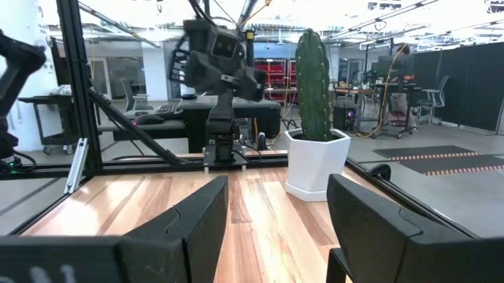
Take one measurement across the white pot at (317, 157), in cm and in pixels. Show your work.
Real span ≈ 12.9 cm
Edge pixels: (288, 165), (343, 165)
Apparent span = 343 − 288 = 55 px
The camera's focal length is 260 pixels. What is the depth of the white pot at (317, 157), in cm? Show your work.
Distance = focal length × real span / apparent span = 260 × 12.9 / 55 = 61.0 cm
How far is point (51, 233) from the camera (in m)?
0.472
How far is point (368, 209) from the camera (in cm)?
7.4
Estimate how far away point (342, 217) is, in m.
0.091
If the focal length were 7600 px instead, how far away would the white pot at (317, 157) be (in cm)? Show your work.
Distance = focal length × real span / apparent span = 7600 × 12.9 / 55 = 1782.5 cm
